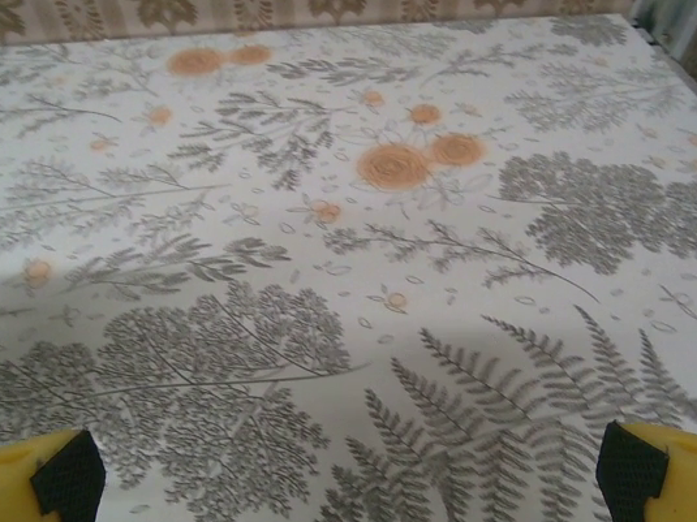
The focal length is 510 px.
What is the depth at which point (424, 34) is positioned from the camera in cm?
39.2

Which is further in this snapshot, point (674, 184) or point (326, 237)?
point (674, 184)

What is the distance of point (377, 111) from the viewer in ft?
1.079

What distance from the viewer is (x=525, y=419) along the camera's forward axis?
198mm

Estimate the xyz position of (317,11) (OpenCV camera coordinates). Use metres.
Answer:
(-0.027, -0.213, 0.429)

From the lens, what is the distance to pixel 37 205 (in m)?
0.276

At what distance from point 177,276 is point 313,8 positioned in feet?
0.959

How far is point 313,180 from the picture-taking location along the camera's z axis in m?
0.287

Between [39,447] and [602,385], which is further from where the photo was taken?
[602,385]

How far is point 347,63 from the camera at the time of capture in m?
0.367

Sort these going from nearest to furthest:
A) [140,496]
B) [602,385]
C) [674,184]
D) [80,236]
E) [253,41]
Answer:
[140,496], [602,385], [80,236], [674,184], [253,41]

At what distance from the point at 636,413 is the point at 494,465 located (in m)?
0.063

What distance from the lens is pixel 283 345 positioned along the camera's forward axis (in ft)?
0.722

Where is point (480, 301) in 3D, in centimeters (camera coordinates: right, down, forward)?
(6.0, 1.9, 23.4)

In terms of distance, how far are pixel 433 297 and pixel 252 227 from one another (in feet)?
0.327

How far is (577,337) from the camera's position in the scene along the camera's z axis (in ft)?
0.726

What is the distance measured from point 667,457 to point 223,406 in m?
0.163

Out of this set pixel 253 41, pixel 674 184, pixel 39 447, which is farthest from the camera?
pixel 253 41

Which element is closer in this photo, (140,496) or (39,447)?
(39,447)

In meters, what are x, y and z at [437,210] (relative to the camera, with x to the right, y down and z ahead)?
(0.047, -0.027, 0.271)

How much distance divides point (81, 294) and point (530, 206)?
0.758 ft

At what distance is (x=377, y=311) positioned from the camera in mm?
231

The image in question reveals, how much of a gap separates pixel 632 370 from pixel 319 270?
14.3cm
